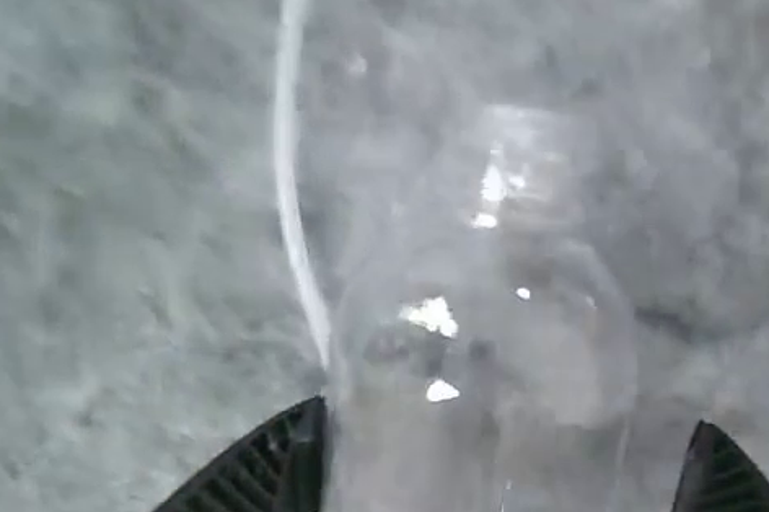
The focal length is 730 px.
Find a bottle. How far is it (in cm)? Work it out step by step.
Location: (481, 397)
Edge pixels: (328, 399), (632, 409)
Apparent size = √((632 - 328)² + (409 - 399)²) = 304 px
Actual size ≈ 5.1 cm
Distance from the camera = focal length × actual size / apparent size = 730 × 5.1 / 304 = 12.2 cm
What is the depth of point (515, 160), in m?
0.120
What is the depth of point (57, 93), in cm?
12.1
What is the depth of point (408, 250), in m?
0.119
